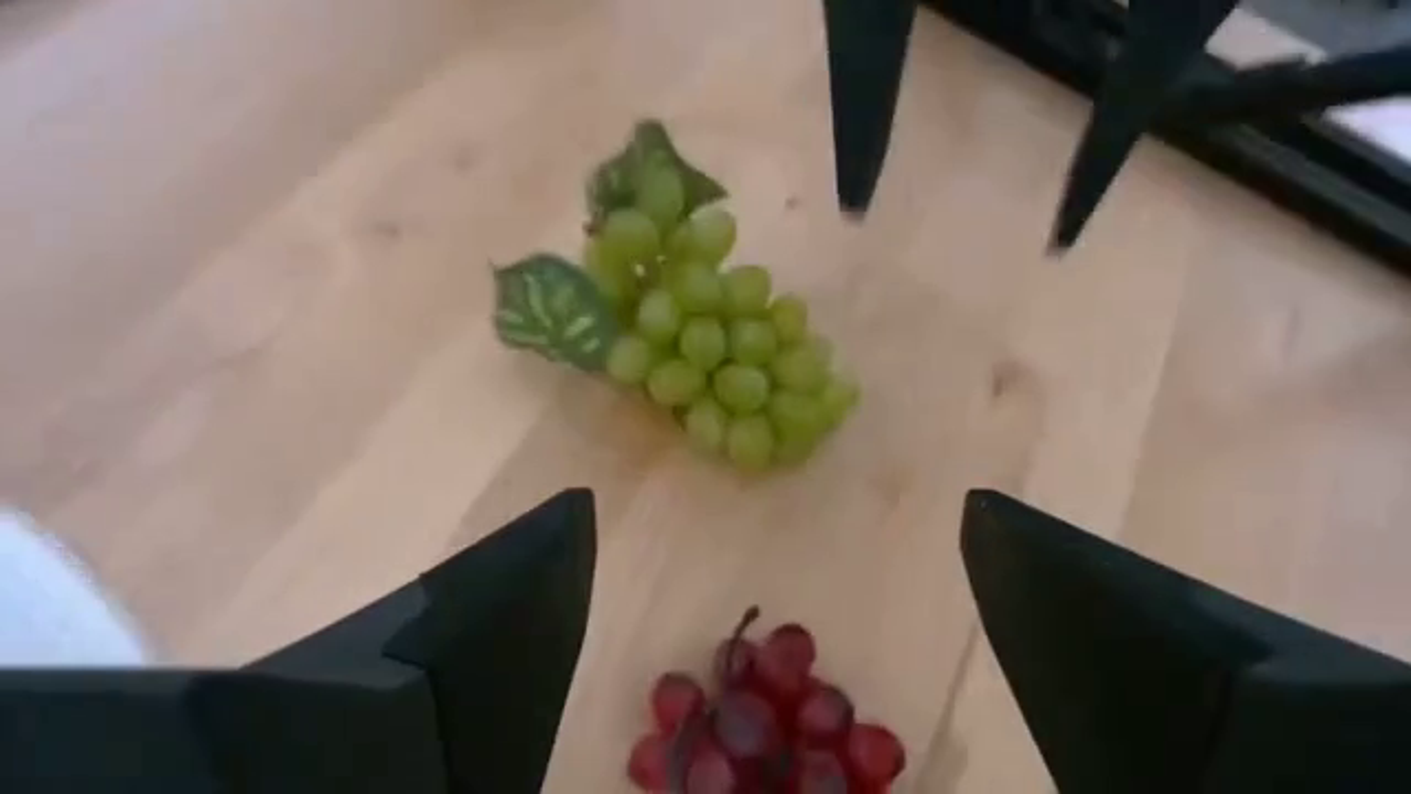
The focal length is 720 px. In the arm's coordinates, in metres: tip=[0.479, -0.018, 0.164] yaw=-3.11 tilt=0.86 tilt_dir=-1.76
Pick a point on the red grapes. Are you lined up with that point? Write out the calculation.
Red grapes: pixel (759, 717)
Where the gripper would land if lowered vertically: (630, 666)
Error right in the image ≈ 0.034 m
Error up in the image ≈ -0.018 m
Image right, in the arm's axes = (cos(yaw), sin(yaw)) = (cos(-3.11), sin(-3.11)) = (-1.000, -0.032)
Image up, in the arm's axes = (-sin(yaw), cos(yaw)) = (0.032, -1.000)
Move = error right * image right + error up * image up = 0.034 * (-1.000, -0.032) + (-0.018) * (0.032, -1.000) = (-0.035, 0.017) m
New position = tip + move = (0.479, -0.018) + (-0.035, 0.017) = (0.444, -0.001) m
Distance to move = sqrt((-0.035)^2 + 0.017^2) = 0.039 m
Lined up (within 0.02 m)? 0.039 >= 0.02, so no
